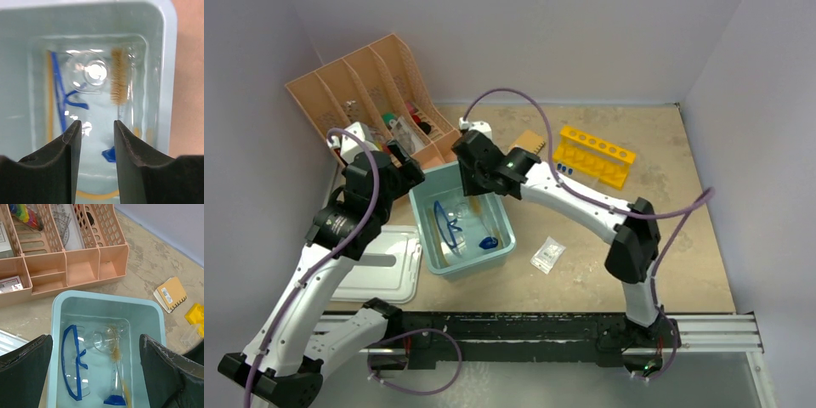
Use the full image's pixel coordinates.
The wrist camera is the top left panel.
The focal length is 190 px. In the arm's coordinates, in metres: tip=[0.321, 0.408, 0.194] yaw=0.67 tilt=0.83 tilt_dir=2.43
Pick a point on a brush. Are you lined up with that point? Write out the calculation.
Brush: pixel (119, 83)
Where the gripper would land, going straight down: (117, 105)
Offset right in the picture ≈ 0.006 m
Offset up in the picture ≈ 0.036 m
Picture right, in the arm's axes = (cos(yaw), sin(yaw)) = (cos(0.67), sin(0.67)) = (0.784, 0.621)
Picture up, in the arm's axes = (-sin(yaw), cos(yaw)) = (-0.621, 0.784)
Move = offset right · picture right + offset up · picture up = 0.006 · (0.784, 0.621) + 0.036 · (-0.621, 0.784) = (-0.018, 0.032) m
New position = tip + move = (0.321, 0.408) + (-0.018, 0.032) = (0.303, 0.440) m
Distance to move = √((-0.018)² + 0.032²) = 0.037 m
Lined up (within 0.02 m)? 0.037 ≥ 0.02, so no
